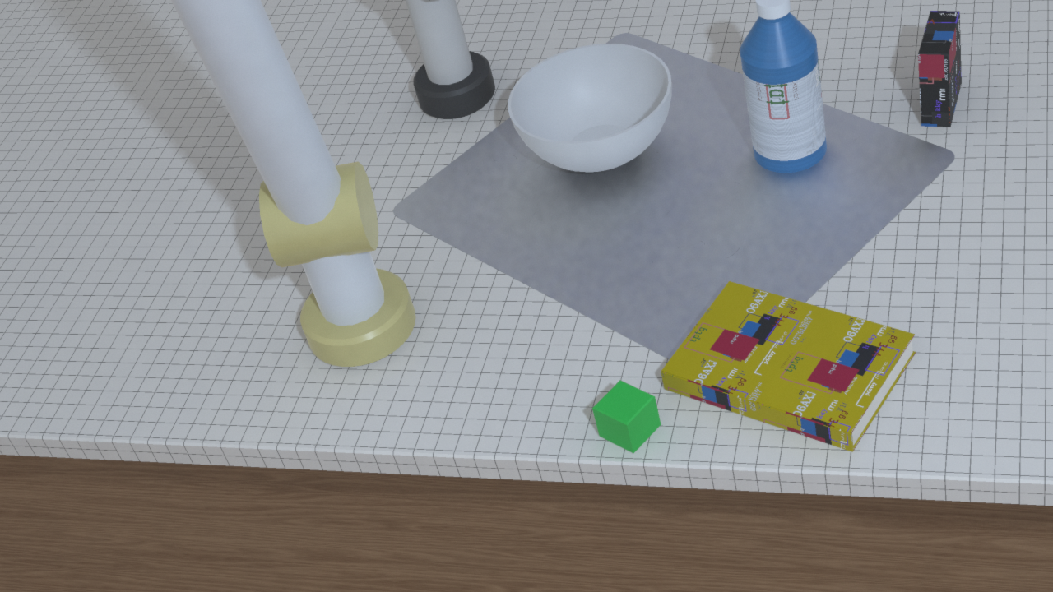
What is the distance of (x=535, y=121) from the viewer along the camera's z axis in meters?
1.626

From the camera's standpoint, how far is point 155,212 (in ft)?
5.561

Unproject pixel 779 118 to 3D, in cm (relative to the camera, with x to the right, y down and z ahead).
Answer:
(23.4, -16.4, 149.0)

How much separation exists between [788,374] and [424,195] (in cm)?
47.1

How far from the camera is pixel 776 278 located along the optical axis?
142.9 cm

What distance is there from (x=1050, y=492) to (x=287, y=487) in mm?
1262

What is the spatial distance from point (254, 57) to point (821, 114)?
0.570m

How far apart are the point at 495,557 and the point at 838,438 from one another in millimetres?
886

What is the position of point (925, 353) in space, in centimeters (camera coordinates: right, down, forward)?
(32.9, 4.7, 133.0)

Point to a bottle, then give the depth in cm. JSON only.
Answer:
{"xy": [783, 90], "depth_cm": 146.8}

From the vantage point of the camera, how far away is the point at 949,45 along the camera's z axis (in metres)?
1.487

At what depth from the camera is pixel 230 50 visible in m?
1.189

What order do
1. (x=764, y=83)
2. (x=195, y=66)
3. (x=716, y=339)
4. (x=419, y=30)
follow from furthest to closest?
(x=195, y=66), (x=419, y=30), (x=764, y=83), (x=716, y=339)

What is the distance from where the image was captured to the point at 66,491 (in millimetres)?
2324

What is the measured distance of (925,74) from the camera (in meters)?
1.501

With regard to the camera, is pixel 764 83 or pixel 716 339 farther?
pixel 764 83

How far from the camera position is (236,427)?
4.695ft

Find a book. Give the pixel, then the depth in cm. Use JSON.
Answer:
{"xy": [790, 364], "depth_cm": 131.9}

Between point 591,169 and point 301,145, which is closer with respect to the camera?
point 301,145
